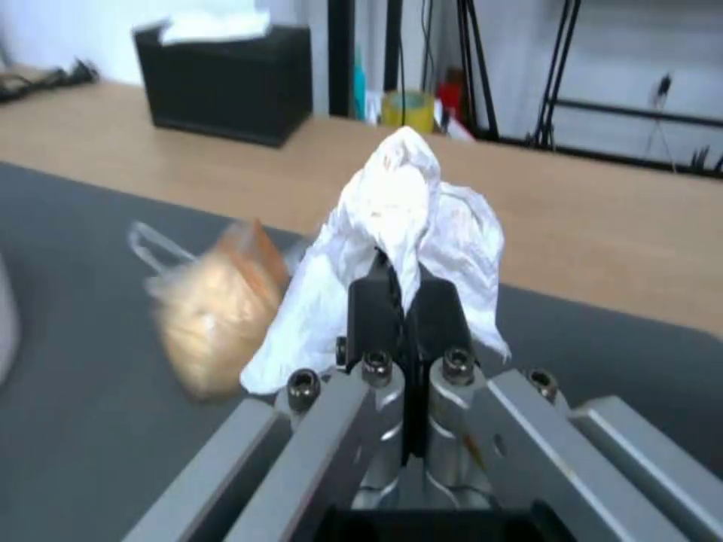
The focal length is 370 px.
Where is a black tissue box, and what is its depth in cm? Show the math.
Location: (245, 91)
Opposite edges: (145, 85), (311, 86)
Size in the image = sqrt((311 - 145)^2 + (86 - 85)^2) = 166 px
Actual size: about 23.2 cm
Distance = focal length * actual size / size in the image = 370 * 23.2 / 166 = 51.7 cm
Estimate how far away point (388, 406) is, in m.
0.091
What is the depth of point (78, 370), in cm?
23.7
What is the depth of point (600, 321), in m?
0.290
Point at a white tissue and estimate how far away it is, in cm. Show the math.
Location: (196, 25)
Opposite edges: (163, 28), (269, 22)
Size in the image = sqrt((269 - 163)^2 + (28 - 22)^2) = 106 px
Actual size: about 13.8 cm
Distance = focal length * actual size / size in the image = 370 * 13.8 / 106 = 48.2 cm
